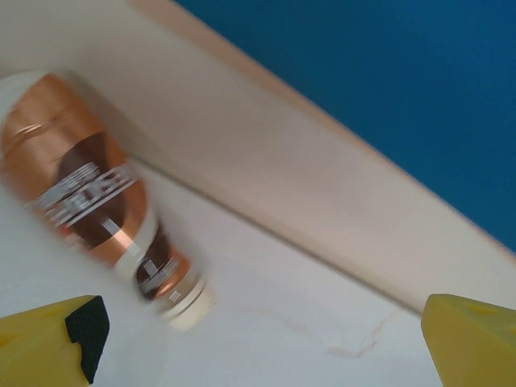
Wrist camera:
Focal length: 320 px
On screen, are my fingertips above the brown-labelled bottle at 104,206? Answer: Nope.
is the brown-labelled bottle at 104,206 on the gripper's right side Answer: Nope.
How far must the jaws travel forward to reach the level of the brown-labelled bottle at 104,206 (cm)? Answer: 7.4 centimeters.
